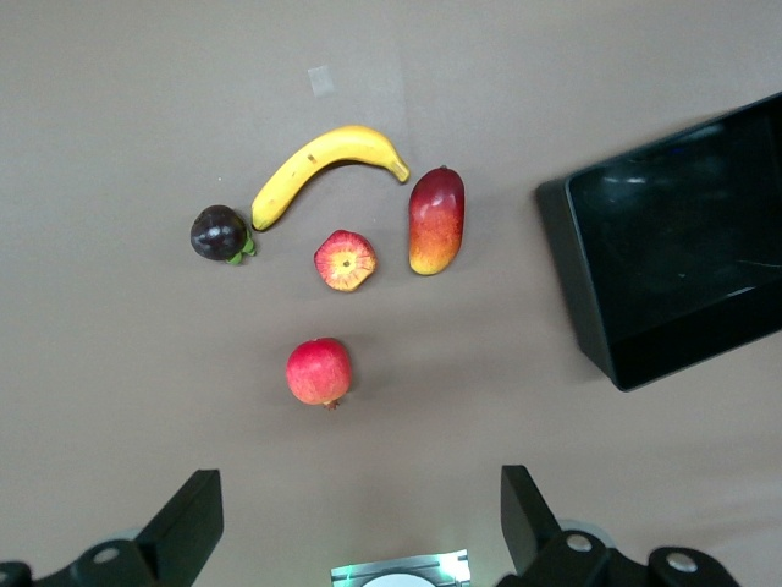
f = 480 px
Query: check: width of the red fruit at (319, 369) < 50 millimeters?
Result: No
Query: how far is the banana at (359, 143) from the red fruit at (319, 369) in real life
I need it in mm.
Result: My estimate is 256 millimeters.
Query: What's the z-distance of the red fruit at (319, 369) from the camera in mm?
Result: 543 millimeters or so.
